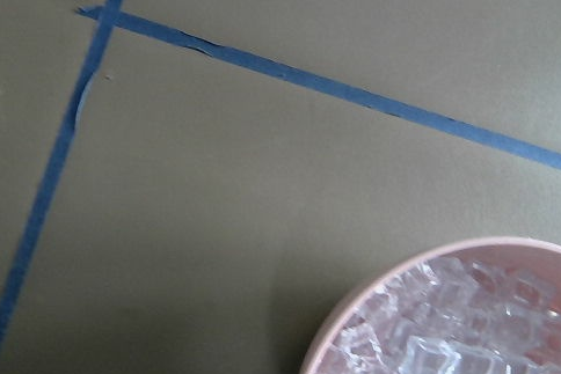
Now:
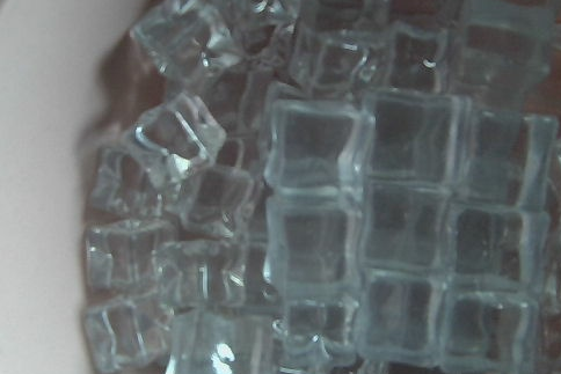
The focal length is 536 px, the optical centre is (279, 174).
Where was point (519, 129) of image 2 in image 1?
[523, 367]
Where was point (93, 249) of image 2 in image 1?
out of view
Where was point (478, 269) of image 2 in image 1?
out of view
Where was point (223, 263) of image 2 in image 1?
out of view
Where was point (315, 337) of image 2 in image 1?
out of view
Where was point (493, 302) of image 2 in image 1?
out of view
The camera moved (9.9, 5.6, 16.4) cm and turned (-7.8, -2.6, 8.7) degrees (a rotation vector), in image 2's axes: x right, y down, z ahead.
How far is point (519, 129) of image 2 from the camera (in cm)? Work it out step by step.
Match in image 1: (523, 367)
Lens distortion: small
With the camera's turn undone = (523, 367) rotated by (7.8, 2.6, -8.7) degrees = (565, 252)
Parallax in y = 252 - 129 = 123 px
Pixels from centre = 252 - 174 = 78 px
Depth = (focal length * move down - pixels from centre * move ahead) / parallax = (536 * 5.6 - 78 * 16.4) / 123 = (3001.6 - 1279.2) / 123 = 1722.4 / 123 = 14.0 cm
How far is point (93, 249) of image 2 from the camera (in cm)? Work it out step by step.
Match in image 1: out of view, so can't triangulate
Depth by eye ~ 14.7 cm
